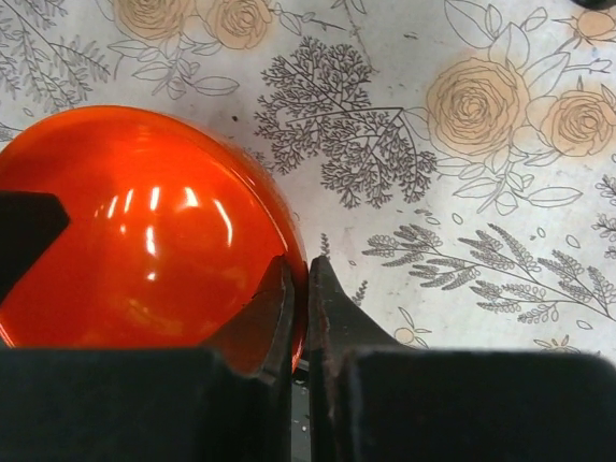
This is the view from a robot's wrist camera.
Robot, how far are your fingertips from the floral cloth near x=499, y=133, in millimeters?

approximately 102 mm

Distance, please: fingertips to the glossy orange bowl near x=151, y=269. Answer in millimeters.

approximately 58 mm

